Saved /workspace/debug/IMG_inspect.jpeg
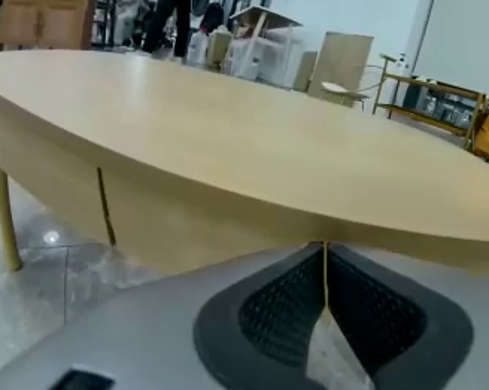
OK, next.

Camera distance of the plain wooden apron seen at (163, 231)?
152 millimeters

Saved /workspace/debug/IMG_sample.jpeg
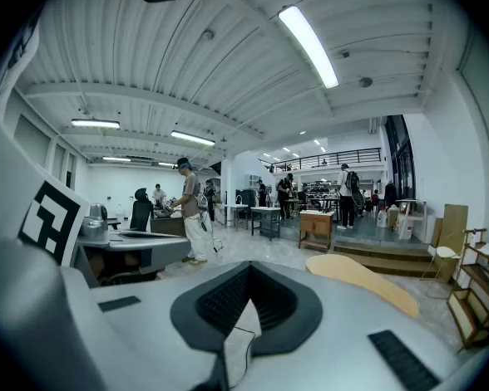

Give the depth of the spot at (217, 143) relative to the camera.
4045 millimeters

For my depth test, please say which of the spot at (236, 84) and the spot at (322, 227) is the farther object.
the spot at (322, 227)

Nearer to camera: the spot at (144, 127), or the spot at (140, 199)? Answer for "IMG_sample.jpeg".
the spot at (140, 199)

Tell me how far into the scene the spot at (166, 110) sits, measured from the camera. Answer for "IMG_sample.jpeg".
2185 millimeters

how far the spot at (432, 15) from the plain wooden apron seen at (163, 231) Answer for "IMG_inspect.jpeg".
2289 millimeters

